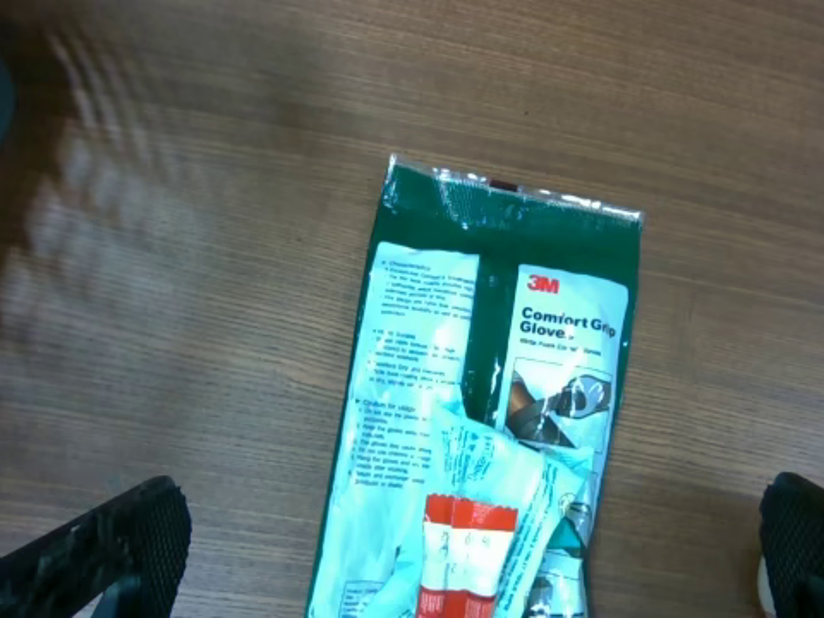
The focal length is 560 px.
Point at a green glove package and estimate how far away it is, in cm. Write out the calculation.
Position in the image: (490, 354)
Endpoints: (348, 386), (611, 431)
Apparent size = sqrt((611 - 348)**2 + (431 - 386)**2) = 267 px
Physical size ~ 12.6 cm
Distance from the camera = focal length * physical size / apparent size = 560 * 12.6 / 267 = 26.4 cm
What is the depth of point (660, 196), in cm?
31.0
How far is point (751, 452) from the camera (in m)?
0.293
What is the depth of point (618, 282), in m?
0.287
